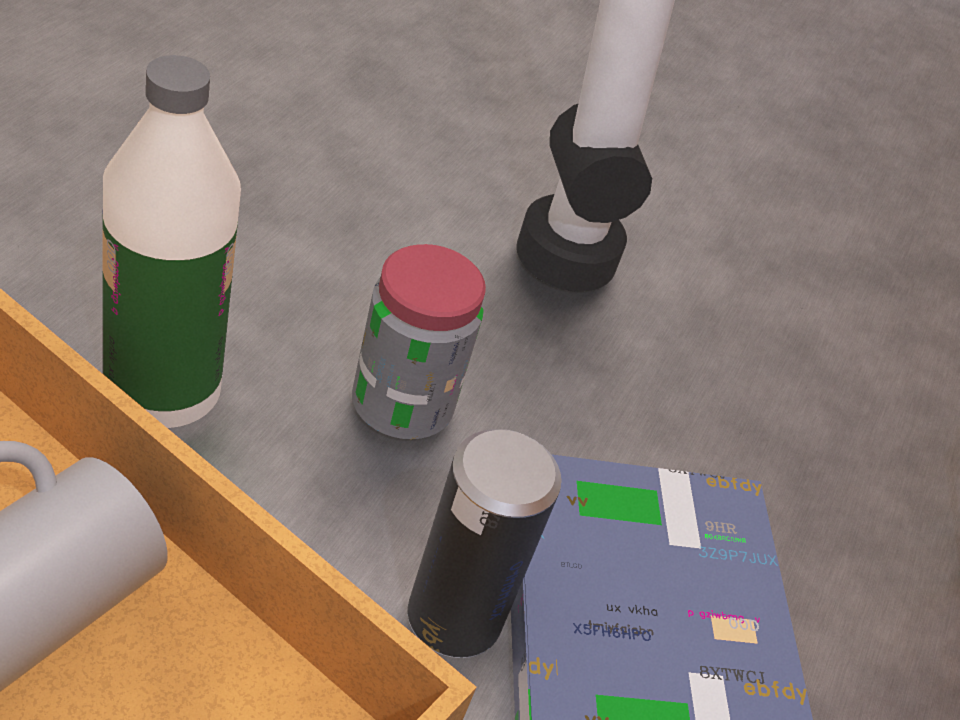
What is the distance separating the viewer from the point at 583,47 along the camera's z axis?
3.732 feet

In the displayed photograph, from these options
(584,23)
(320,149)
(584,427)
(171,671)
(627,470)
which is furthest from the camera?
(584,23)

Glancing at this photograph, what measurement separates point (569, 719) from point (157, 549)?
0.222 meters

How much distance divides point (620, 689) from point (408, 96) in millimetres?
556

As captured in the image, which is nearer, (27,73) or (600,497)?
(600,497)

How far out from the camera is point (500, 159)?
3.253 ft

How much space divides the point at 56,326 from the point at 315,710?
0.301m

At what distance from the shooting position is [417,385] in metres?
0.728

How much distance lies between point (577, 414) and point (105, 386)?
1.006 ft

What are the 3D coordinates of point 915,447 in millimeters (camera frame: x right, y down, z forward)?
(300, 60, 863)

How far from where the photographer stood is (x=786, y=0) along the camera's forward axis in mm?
1289

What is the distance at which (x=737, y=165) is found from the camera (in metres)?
1.058

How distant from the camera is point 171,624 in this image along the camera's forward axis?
64.5 cm

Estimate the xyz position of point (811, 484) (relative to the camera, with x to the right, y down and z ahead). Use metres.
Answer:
(0.216, 0.081, 0.817)

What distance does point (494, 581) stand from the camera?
61.7 cm

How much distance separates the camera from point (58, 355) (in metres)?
0.659

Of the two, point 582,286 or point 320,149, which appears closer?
point 582,286

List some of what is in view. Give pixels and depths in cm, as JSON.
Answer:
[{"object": "can", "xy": [482, 541], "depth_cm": 59.4}]
